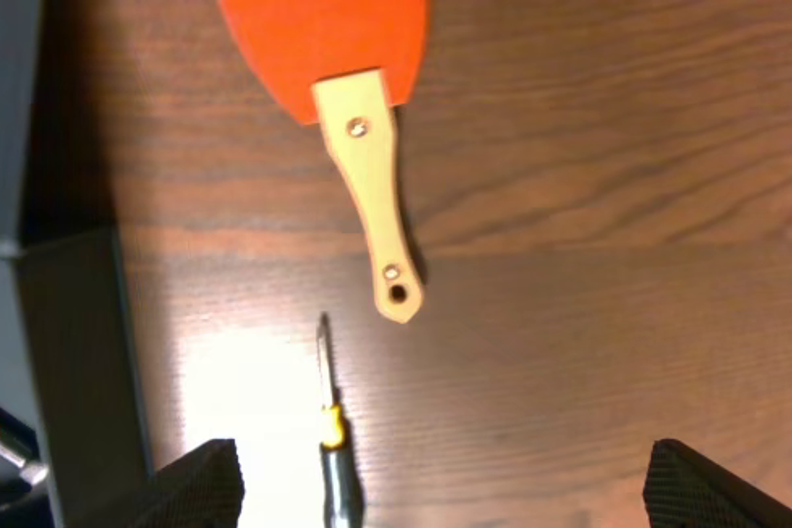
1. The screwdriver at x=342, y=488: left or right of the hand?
left
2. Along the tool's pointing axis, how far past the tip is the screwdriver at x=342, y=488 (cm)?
16.1
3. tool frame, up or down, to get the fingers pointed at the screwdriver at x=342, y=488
down
